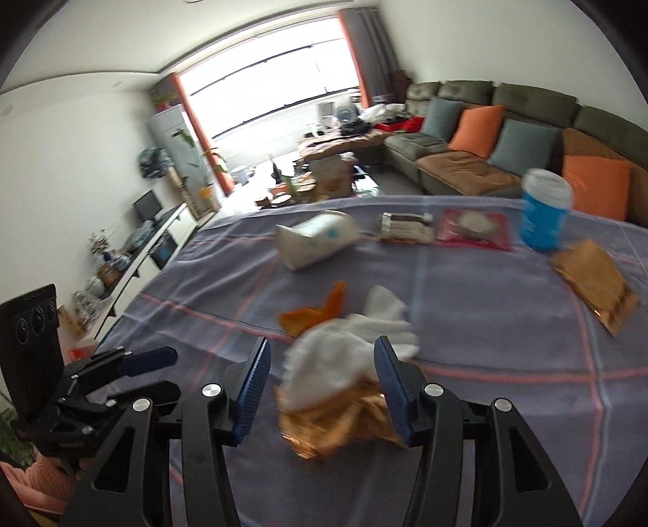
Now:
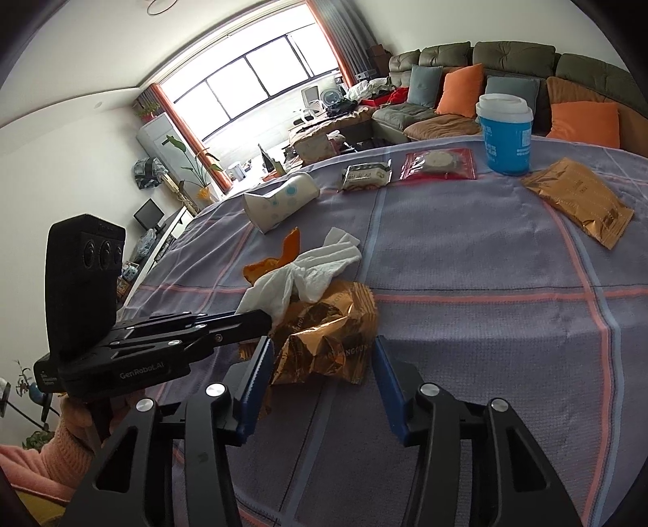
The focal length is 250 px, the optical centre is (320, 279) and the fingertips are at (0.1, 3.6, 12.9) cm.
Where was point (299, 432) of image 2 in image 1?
[349, 491]
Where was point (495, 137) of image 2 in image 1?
[537, 216]
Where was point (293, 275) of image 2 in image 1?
[354, 347]
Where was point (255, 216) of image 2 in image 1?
[290, 253]
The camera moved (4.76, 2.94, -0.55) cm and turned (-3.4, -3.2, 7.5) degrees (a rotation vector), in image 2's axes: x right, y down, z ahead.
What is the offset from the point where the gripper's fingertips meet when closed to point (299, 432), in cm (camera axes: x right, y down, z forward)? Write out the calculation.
Same point in image 1: (349, 491)
Lens distortion: too large to triangulate
Depth by eye ≈ 11.8 cm
Right of the camera ≈ -1.1 cm
Down from the camera ≈ 8.4 cm
Offset = (right, down, depth) - fingertips = (-1.1, 8.4, 11.8) - (0.1, 3.6, 12.9) = (-1.2, 4.8, -1.1) cm
If I closed now, would that point be between the fingertips? no
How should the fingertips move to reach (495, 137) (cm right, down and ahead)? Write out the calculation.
Same point in image 1: (537, 216)
Lens distortion: too large to triangulate
Depth by eye ≈ 15.1 cm
Right of the camera ≈ 15.3 cm
Down from the camera ≈ -12.4 cm
Offset = (right, down, depth) - fingertips = (15.3, -12.4, 15.1) - (0.1, 3.6, 12.9) = (15.2, -16.0, 2.2) cm
If I closed now, would that point be between the fingertips? no
